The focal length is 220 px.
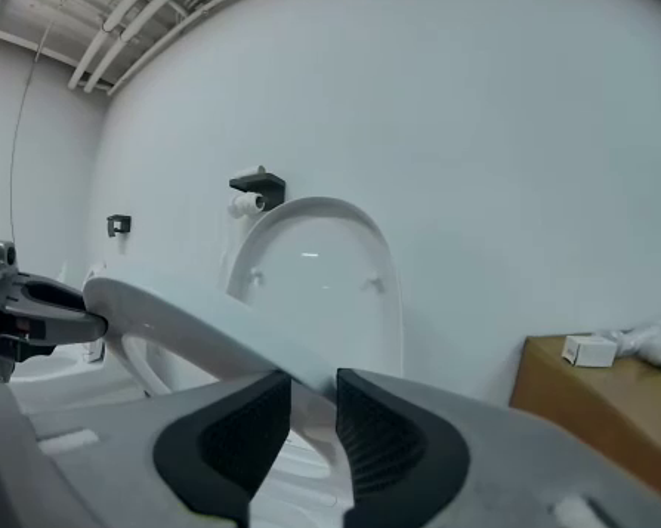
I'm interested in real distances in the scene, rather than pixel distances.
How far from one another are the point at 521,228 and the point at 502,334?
28.2 centimetres

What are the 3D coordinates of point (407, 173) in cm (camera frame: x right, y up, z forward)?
(21.4, 24.8, 57.9)

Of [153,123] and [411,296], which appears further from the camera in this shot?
[153,123]

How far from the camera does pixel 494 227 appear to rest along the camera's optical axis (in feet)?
1.671

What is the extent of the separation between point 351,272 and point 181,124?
46.56 inches

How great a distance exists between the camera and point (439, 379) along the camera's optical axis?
0.560 m

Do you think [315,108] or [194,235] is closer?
[315,108]

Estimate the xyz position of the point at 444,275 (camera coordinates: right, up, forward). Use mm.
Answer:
(299, -31, 556)

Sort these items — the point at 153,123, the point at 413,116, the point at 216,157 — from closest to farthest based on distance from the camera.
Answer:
the point at 413,116, the point at 216,157, the point at 153,123

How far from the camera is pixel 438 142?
0.547 metres

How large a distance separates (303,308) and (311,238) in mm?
146

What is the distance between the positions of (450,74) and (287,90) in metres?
0.557

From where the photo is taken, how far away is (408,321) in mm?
587

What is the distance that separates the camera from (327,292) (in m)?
0.440

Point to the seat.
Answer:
[188, 333]

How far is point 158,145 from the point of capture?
3.156 feet

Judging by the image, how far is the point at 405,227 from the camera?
0.586m

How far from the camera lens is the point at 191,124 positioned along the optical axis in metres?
0.867
